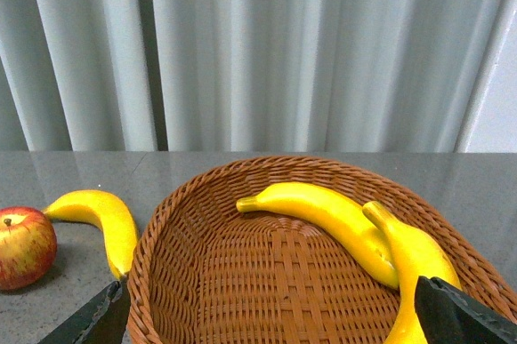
- Seen by the camera, which item is not farther left, the apple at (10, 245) or the banana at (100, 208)?
A: the banana
B: the apple
- A
- If a strip of tape covers one side edge of the picture far enough to hide the apple but not the banana, which edge is it on: left or right?
A: right
B: left
- B
